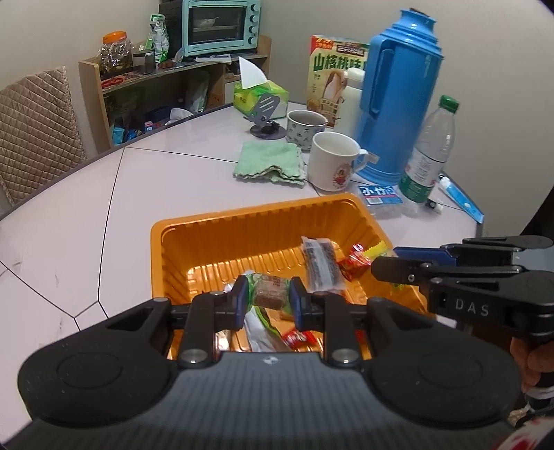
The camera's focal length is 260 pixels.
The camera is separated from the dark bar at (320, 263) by 31.0 centimetres.
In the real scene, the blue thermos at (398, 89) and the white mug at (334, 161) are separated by 17.6 centimetres, point to point.
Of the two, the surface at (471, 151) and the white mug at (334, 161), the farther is the surface at (471, 151).
